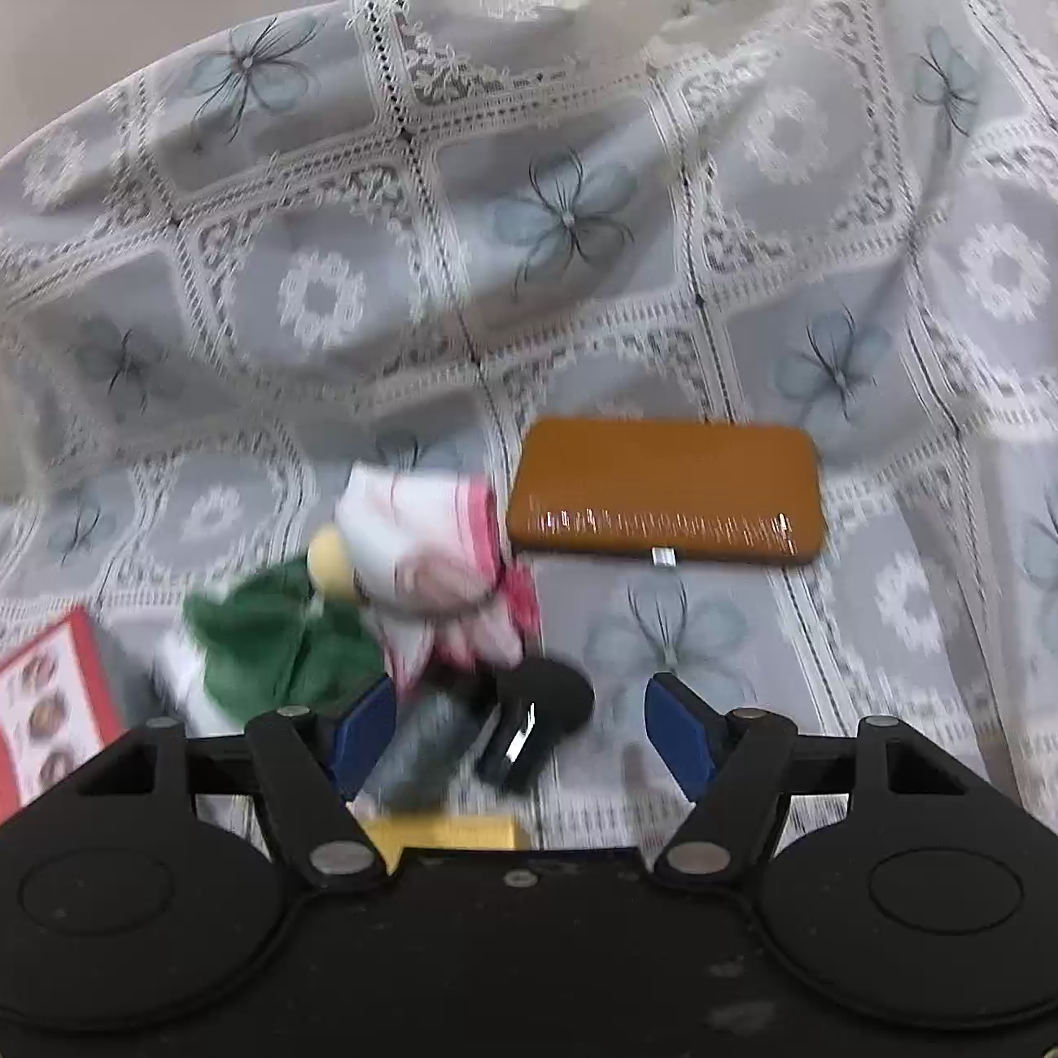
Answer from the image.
### Sanity check: how long is the brown case really (centimetres)? No need to be exact. Format: JSON
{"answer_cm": 14}

### How far is the brown case from where the picture was taken (centimetres)? No need to be exact. Format: JSON
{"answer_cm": 27}

